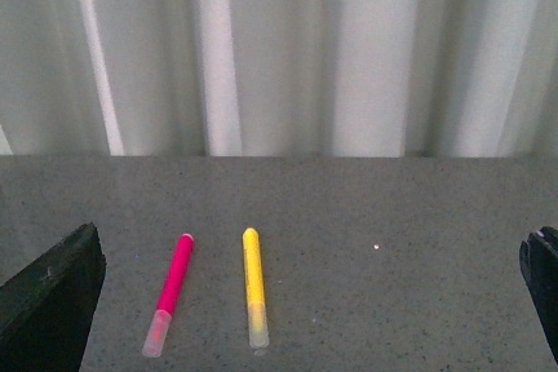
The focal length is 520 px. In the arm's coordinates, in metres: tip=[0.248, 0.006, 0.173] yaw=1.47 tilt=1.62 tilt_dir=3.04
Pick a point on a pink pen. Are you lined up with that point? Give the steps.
Pink pen: pixel (165, 306)
Where the gripper would land if lowered straight down: below the picture
Error right in the picture ≈ -0.100 m
Error up in the picture ≈ 0.245 m
Picture right, in the arm's axes = (cos(yaw), sin(yaw)) = (cos(1.47), sin(1.47)) = (0.101, 0.995)
Picture up, in the arm's axes = (-sin(yaw), cos(yaw)) = (-0.995, 0.101)
Move = error right * picture right + error up * picture up = -0.100 * (0.101, 0.995) + 0.245 * (-0.995, 0.101) = (-0.254, -0.075) m
Goal = tip + move = (0.248, 0.006) + (-0.254, -0.075) = (-0.006, -0.069) m
Length of the move = sqrt((-0.254)^2 + (-0.075)^2) = 0.265 m
Lined up (within 0.02 m)? 0.265 >= 0.02, so no
